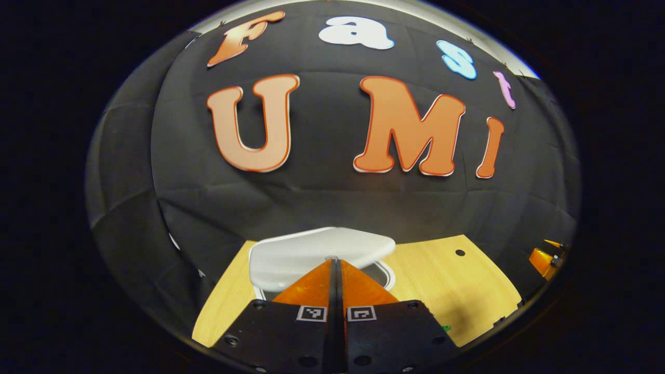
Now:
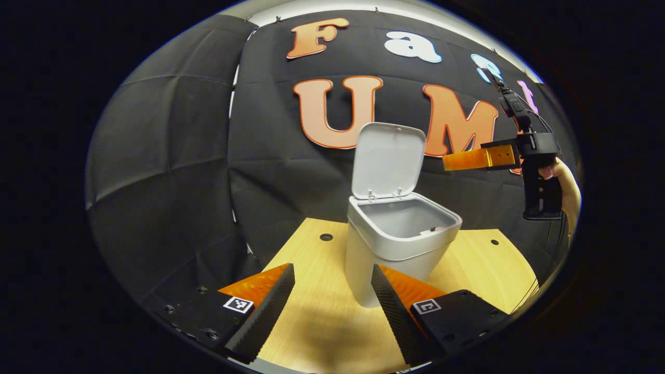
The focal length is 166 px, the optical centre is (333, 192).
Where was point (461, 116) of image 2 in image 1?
[413, 116]
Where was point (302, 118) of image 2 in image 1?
[217, 137]
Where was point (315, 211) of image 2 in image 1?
[252, 234]
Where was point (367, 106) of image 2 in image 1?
[281, 114]
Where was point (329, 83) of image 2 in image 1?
[239, 91]
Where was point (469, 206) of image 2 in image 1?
[426, 219]
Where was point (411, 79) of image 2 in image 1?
[347, 72]
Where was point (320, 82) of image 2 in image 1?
[231, 91]
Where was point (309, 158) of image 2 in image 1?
[231, 182]
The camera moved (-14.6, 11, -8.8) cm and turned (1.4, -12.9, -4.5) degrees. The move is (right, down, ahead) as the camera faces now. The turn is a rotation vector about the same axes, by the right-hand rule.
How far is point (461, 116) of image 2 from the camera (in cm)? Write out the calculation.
Match in image 1: (413, 116)
Lens distortion: too large to triangulate
Depth by eye ~ 42.5 cm
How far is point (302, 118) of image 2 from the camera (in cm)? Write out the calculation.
Match in image 1: (217, 137)
Lens distortion: too large to triangulate
Depth by eye ~ 58.1 cm
